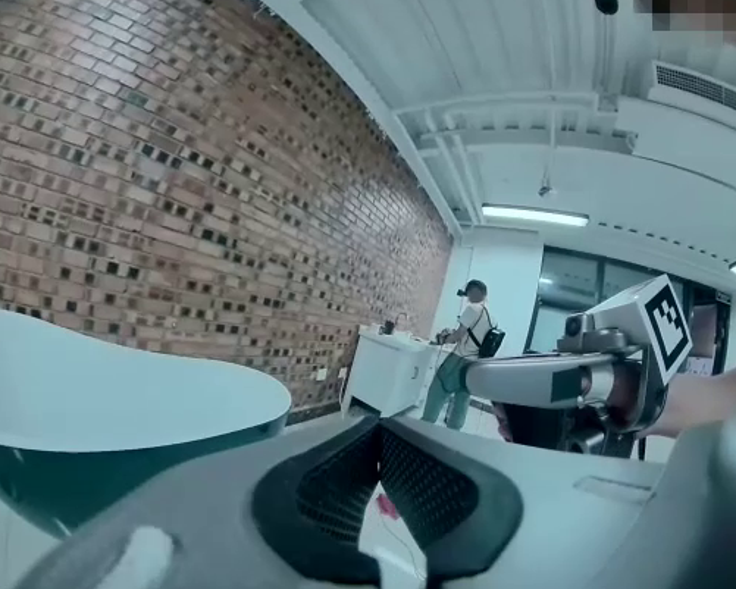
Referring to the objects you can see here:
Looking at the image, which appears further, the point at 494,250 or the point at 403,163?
the point at 494,250

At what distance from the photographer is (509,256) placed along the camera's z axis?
117.44 inches

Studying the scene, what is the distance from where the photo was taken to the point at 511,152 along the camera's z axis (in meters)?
1.83

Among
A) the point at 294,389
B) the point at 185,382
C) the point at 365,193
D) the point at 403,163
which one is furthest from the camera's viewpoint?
the point at 403,163

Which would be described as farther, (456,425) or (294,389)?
(456,425)

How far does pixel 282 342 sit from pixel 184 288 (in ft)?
2.13

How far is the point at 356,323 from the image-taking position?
1.87m

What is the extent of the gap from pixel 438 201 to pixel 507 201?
104.2 centimetres

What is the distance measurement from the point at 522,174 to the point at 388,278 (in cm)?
197.6

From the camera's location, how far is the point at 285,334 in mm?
1326

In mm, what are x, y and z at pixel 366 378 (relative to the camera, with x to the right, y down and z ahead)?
(-15, 709, 1794)

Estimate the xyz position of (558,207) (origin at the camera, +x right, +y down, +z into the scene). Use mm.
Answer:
(2490, -1193, 2285)

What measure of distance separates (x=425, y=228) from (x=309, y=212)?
5.456 feet

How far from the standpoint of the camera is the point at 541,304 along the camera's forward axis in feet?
9.28

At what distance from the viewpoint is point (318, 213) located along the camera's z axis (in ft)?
4.44

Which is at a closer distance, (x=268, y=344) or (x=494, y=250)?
(x=268, y=344)

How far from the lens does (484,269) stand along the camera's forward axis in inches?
123.92

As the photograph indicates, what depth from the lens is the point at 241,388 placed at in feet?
2.90

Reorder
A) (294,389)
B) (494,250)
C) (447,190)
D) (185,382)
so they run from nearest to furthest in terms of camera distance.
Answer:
(185,382) → (294,389) → (447,190) → (494,250)

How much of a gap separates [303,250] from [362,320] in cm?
85.0

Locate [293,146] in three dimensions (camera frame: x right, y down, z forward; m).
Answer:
(-0.424, -0.843, 1.111)

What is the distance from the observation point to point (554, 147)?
4.345 ft

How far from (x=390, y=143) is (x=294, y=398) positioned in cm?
221.2
